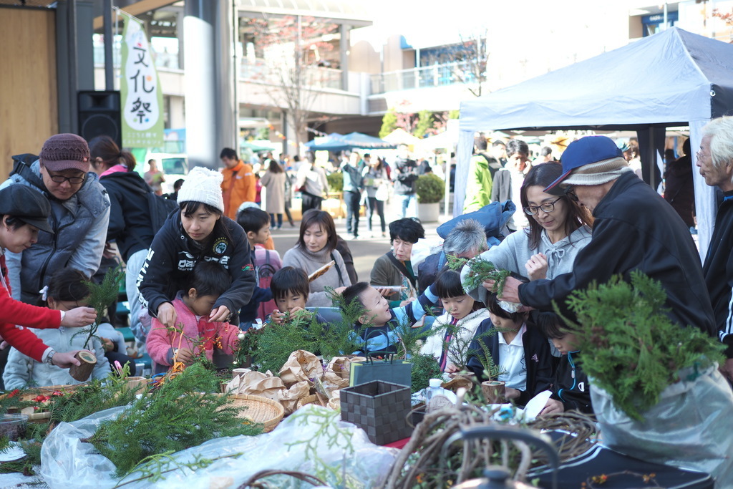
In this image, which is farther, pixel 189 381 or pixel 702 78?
pixel 702 78

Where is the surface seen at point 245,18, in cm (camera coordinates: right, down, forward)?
(-555, -1035, 3331)

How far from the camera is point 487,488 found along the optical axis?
1.30 m

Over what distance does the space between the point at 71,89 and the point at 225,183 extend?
2.26 metres

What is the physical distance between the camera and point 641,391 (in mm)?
1892

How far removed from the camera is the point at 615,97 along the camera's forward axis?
20.1 ft

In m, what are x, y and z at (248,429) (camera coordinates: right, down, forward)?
(-0.39, 0.61, 2.41)

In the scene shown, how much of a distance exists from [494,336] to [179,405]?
1450mm

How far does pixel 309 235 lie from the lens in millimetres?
5340

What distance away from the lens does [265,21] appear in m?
32.1

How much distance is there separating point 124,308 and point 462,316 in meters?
3.52

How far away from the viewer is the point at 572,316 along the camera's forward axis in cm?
251

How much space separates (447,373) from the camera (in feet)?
10.1

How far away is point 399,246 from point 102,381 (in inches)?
117

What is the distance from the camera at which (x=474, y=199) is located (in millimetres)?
8617

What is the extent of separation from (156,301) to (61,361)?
0.66 metres

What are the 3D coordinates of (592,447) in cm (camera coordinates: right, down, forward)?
(64, 58, 207)

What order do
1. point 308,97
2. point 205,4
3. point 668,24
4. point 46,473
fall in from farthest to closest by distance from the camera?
point 308,97 → point 668,24 → point 205,4 → point 46,473

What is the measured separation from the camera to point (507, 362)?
3.12 m

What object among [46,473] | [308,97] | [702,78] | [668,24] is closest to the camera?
[46,473]

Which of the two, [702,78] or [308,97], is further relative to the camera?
[308,97]

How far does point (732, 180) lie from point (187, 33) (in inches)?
314
